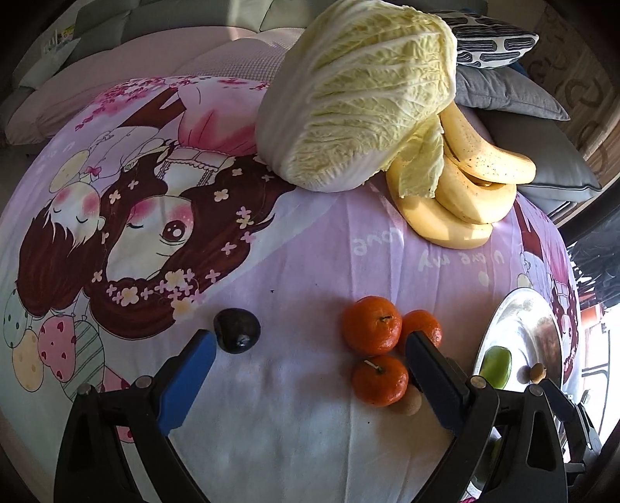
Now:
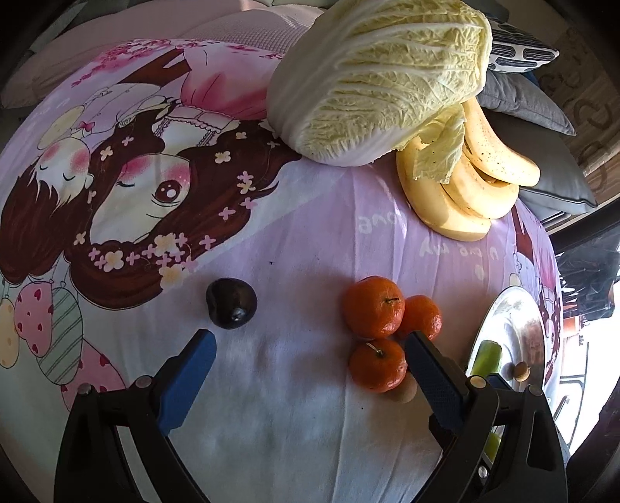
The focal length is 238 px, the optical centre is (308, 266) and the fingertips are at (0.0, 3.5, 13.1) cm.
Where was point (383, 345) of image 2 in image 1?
[382, 361]
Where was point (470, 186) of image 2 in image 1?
[461, 195]
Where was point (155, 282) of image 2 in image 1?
[168, 314]
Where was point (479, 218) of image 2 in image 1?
[477, 225]
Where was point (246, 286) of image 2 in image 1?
[248, 314]
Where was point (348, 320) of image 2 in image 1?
[348, 340]
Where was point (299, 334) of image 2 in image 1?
[302, 355]
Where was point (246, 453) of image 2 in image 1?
[257, 467]
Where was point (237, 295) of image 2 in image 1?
[240, 322]
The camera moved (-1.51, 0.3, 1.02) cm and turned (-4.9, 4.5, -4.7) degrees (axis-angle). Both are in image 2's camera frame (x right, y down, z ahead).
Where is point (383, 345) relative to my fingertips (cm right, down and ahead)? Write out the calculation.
Match in image 1: (382, 361)
Lens distortion: small
Corrected for the turn = (382, 361) rotated by (4.9, -4.5, 4.7) degrees = (353, 341)
Parallax in x = 353 - 383 = -30 px
Pixels from centre = 353 - 308 = 45 px
Depth = (focal length * move right - pixels from centre * move ahead) / parallax = (238 * (-1.51) - 45 * 1.02) / (-30) = (-359.38 - 45.9) / (-30) = -405.28 / (-30) = 13.5 cm
Right of the camera: about 4.6 cm
Down from the camera: about 4.9 cm
From the fingertips = (right, down, depth) - fingertips = (4.6, 4.9, 13.5) - (0.0, 3.5, 13.1) = (4.6, 1.4, 0.4) cm
Between the fingers? maybe
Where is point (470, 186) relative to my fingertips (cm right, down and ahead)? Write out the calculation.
Match in image 1: (461, 195)
Lens distortion: too large to triangulate
Depth by eye: about 16.1 cm
Right of the camera: about 13.8 cm
Down from the camera: about -6.8 cm
From the fingertips = (right, down, depth) - fingertips = (13.8, -6.8, 16.1) - (0.0, 3.5, 13.1) = (13.8, -10.3, 3.0) cm
Between the fingers? no
